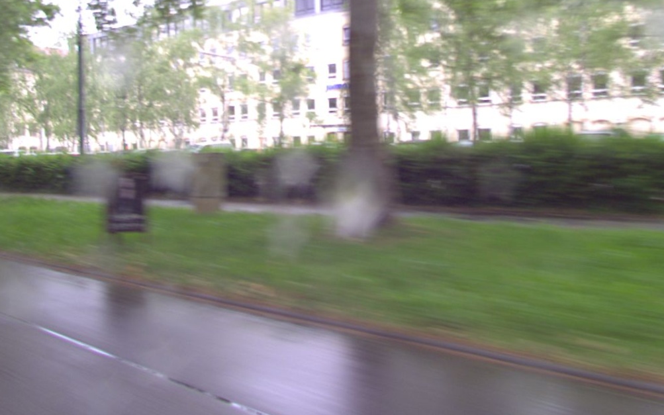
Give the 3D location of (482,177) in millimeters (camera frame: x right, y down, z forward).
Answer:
(3233, -639, 14461)

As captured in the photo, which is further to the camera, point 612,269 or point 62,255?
point 62,255

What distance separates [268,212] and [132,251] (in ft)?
21.5

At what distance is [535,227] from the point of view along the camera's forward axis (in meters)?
11.7

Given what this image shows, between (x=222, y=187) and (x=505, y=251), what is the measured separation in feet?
24.0

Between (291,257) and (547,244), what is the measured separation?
3.42 meters

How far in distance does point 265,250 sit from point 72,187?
17.4 m

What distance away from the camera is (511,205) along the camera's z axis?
14116mm

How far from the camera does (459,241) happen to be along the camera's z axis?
31.7 feet

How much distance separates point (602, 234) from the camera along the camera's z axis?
9785 millimetres

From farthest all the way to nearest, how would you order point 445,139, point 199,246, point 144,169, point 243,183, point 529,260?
point 144,169 > point 243,183 > point 445,139 > point 199,246 > point 529,260

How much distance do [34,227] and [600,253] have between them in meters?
11.1

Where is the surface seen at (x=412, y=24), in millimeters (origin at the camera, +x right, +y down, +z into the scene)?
(4277, -9539, 35060)

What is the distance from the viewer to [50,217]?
16.2 metres

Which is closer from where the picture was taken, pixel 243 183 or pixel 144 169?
pixel 243 183

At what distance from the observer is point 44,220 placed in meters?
15.4

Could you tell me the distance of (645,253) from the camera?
841 centimetres

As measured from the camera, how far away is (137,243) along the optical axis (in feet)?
36.2

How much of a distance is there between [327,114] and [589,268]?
64644 millimetres

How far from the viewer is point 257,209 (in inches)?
684

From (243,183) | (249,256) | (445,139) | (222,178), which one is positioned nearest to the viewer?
(249,256)

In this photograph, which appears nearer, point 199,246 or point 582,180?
point 199,246

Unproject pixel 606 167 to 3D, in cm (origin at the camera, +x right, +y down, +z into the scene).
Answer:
(520, -77, 1287)
